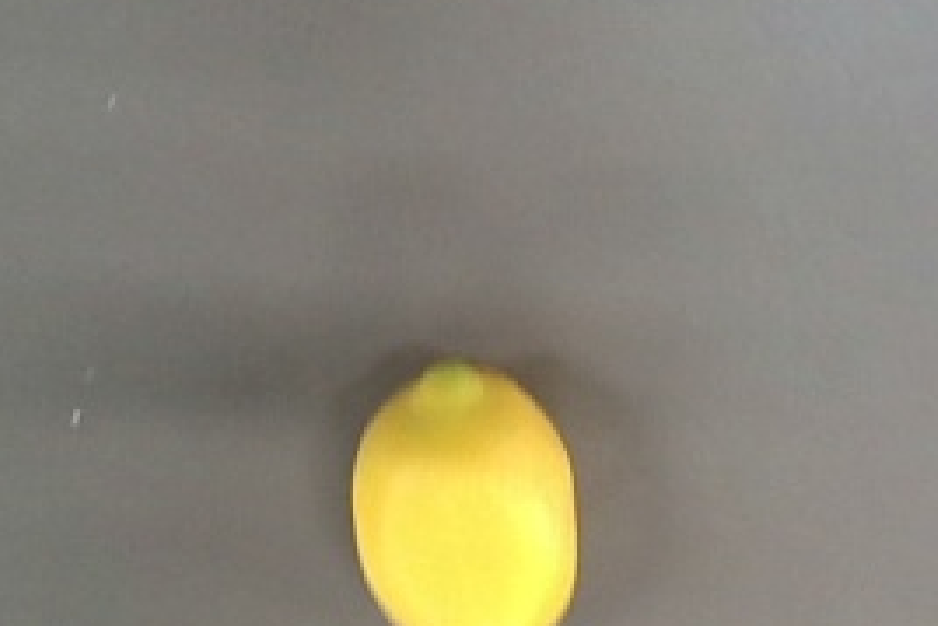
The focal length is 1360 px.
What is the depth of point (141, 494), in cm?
41.3
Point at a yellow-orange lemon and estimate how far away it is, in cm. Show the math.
Location: (467, 519)
Endpoints: (351, 515), (579, 515)
Apparent size = 579 - 351 = 228 px
Physical size: about 6.2 cm
Depth = focal length * physical size / apparent size = 1360 * 6.2 / 228 = 37.0 cm
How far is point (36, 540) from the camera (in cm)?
41.9
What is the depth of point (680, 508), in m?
0.41
